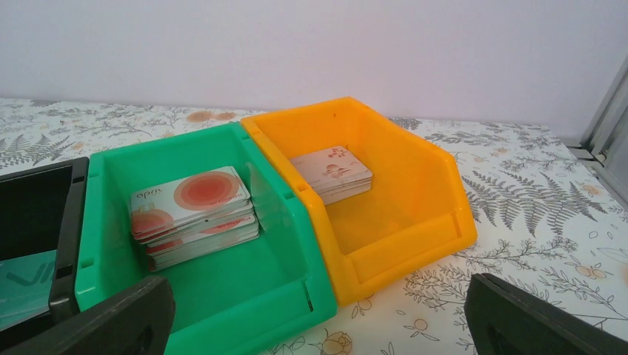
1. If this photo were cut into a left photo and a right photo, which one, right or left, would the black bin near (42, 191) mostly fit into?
Left
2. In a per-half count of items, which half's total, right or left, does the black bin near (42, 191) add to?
Left
